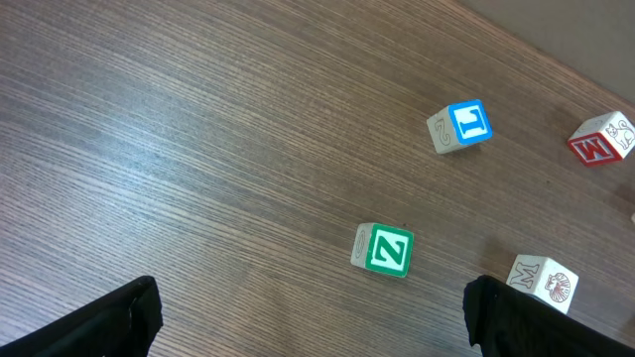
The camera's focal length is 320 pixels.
Relative to the gripper, the red-marked cube at (600, 142) is on the right.
Relative to the end effector, the green-faced cube at (382, 248) falls on the right.
Moving straight along its axis, the tool tip reaches the level of the green-faced cube at (382, 248) after 0.097 metres.
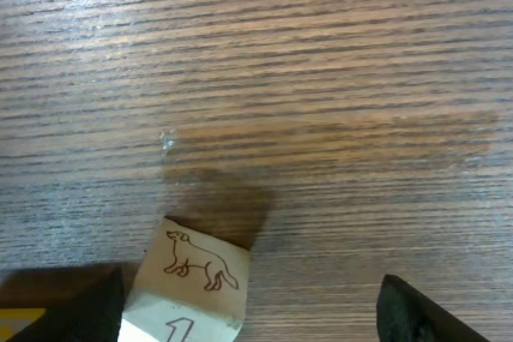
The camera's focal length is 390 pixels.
Relative to the gripper, the cube at (186, 301) is on the left.
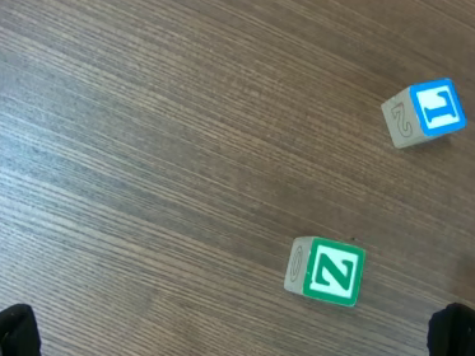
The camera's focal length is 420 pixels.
Relative to the gripper, the green-faced cube at (324, 272) is on the right.
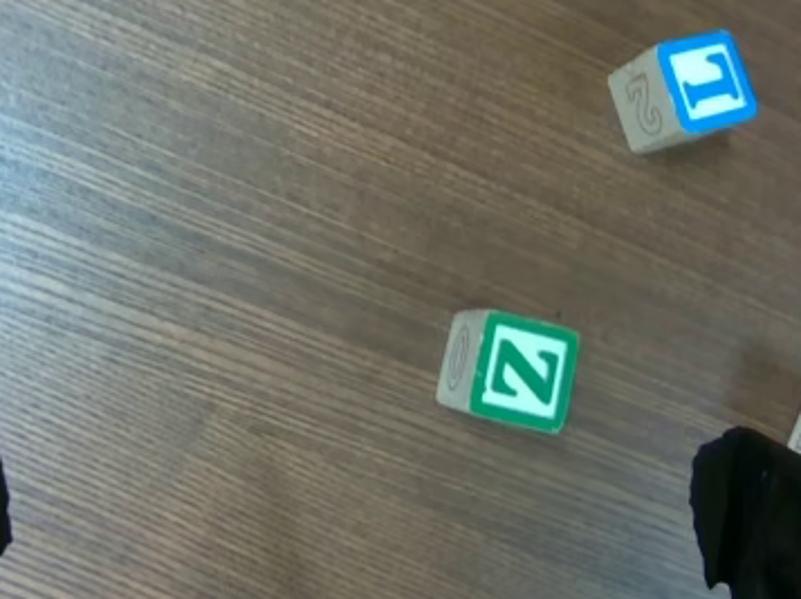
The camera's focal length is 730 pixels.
Relative to the gripper, the green-faced cube at (508, 369) is on the right.
